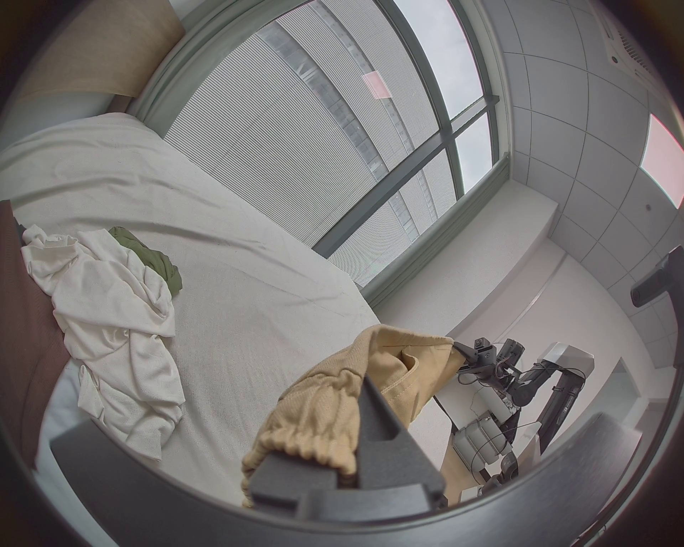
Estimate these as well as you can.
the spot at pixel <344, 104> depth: 0.923m
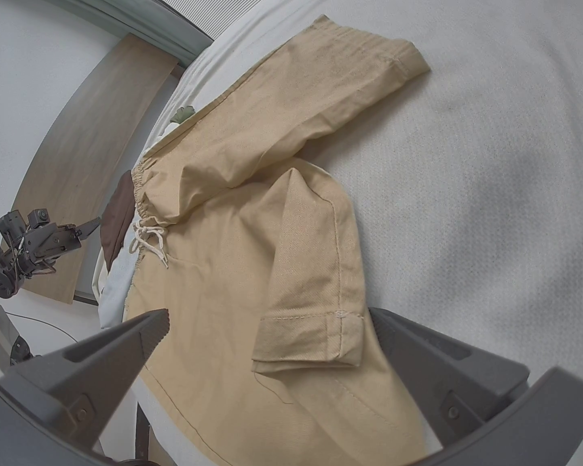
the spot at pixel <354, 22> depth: 0.169m
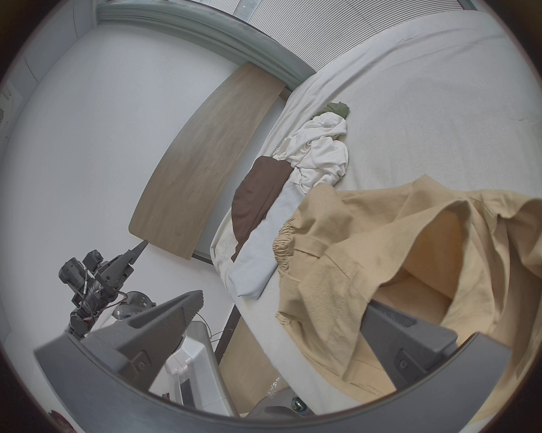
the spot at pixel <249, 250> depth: 0.386m
